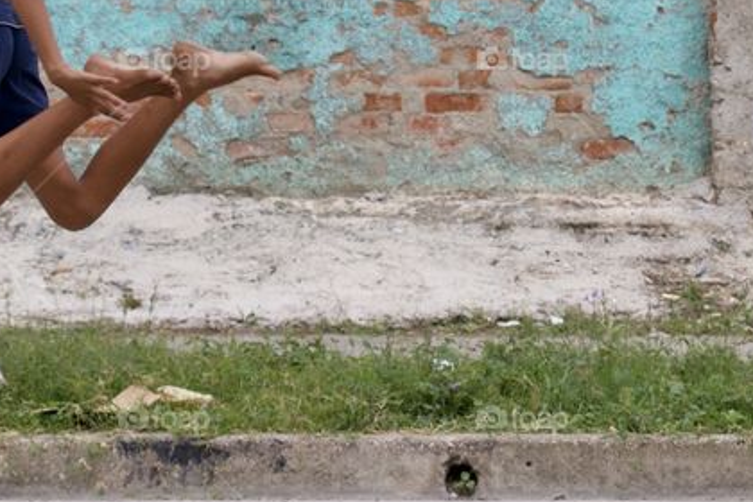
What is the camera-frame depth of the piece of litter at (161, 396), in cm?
586.7
